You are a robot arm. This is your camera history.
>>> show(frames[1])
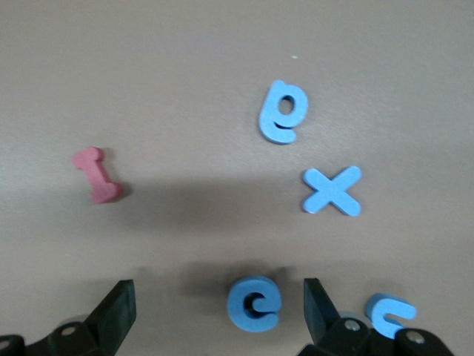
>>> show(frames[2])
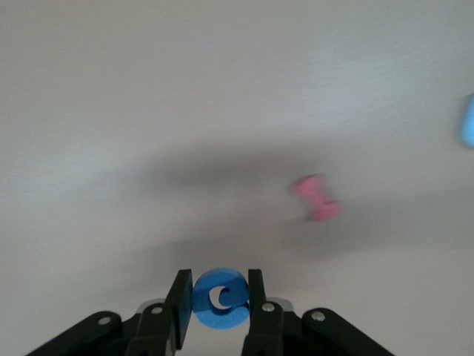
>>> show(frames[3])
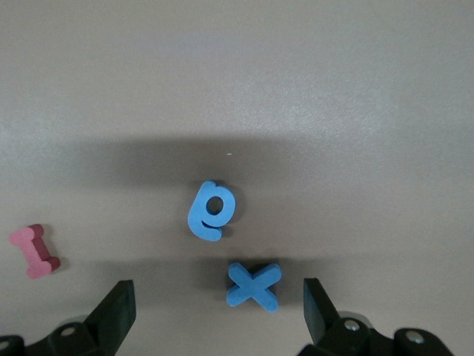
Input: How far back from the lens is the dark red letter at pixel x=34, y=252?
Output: 0.174 metres
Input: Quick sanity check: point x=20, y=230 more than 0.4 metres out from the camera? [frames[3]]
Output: no
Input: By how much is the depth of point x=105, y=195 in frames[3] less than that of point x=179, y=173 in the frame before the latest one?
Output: 0.040 metres
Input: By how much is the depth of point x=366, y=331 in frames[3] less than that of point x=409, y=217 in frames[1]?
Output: 0.069 metres
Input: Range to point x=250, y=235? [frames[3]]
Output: 0.174 metres
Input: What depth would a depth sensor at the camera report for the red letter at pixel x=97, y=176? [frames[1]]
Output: 0.165 metres
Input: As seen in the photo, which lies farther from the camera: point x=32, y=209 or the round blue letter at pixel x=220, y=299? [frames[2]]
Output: point x=32, y=209
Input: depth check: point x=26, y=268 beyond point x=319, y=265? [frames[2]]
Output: yes
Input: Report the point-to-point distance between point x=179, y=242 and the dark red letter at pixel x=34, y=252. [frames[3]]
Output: 0.089 metres
